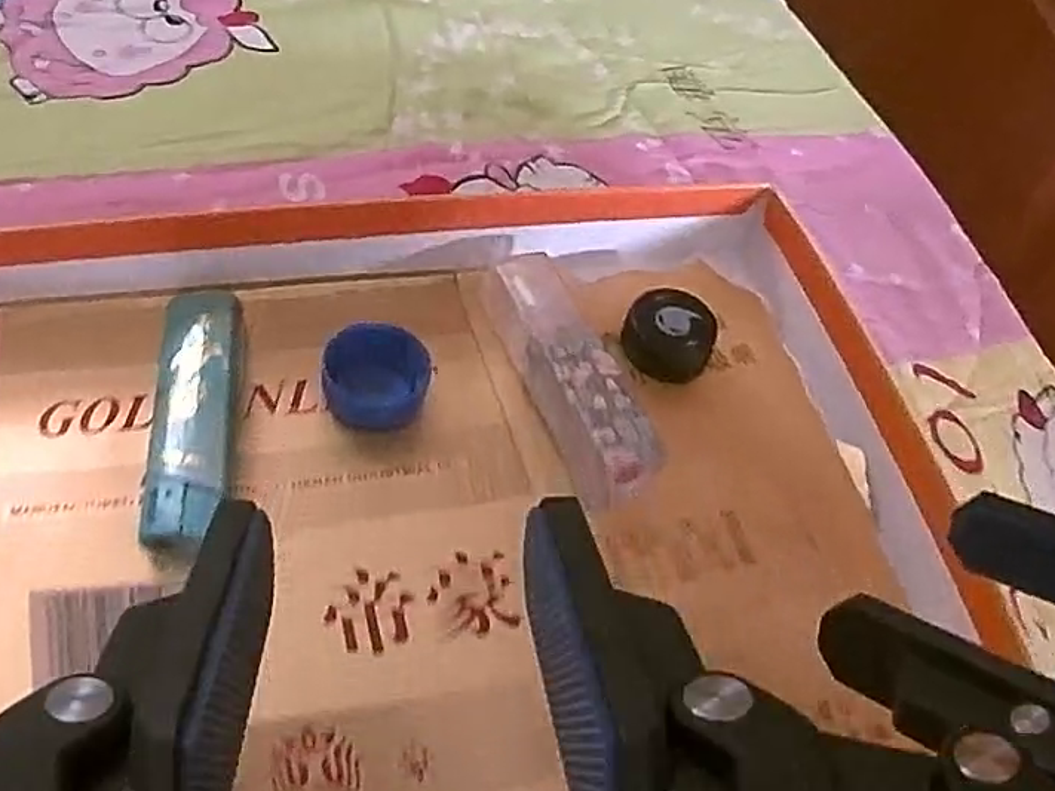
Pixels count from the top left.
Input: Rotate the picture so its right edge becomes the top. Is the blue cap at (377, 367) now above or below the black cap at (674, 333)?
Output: below
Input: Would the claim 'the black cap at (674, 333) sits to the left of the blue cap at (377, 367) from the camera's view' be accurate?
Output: no
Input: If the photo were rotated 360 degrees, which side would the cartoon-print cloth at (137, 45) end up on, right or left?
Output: left
